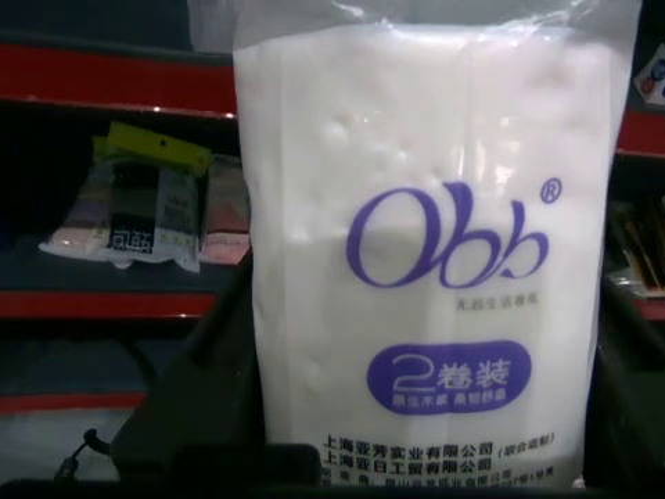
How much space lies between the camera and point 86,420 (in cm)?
103.1

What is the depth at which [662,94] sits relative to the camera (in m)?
0.413

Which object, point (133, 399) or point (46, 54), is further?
point (133, 399)

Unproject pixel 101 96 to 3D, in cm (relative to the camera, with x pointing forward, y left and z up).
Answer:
(36.8, 17.7, 11.8)

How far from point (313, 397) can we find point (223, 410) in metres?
0.015

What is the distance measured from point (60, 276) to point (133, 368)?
366 mm

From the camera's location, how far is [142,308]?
0.734m

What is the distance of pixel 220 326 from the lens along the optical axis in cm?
8.8

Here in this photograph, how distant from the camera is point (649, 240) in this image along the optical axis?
0.829 meters

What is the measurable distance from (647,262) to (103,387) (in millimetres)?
1118

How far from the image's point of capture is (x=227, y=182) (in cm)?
82.9

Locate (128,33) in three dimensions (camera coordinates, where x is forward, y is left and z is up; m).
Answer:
(0.380, 0.163, 0.173)

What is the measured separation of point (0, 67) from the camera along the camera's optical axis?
356 millimetres

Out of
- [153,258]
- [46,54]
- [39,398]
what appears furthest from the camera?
[39,398]

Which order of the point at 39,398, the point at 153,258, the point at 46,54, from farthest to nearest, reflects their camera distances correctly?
1. the point at 39,398
2. the point at 153,258
3. the point at 46,54

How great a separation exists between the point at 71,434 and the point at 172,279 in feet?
1.804

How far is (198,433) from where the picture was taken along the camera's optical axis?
0.222ft

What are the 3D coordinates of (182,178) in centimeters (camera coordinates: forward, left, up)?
(81.4, 25.7, 12.3)

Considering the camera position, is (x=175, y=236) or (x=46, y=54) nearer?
(x=46, y=54)

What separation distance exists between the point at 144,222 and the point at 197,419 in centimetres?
71.5

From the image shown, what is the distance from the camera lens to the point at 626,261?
0.806 metres

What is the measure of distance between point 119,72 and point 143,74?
0.055 ft

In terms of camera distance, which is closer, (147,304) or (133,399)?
(147,304)
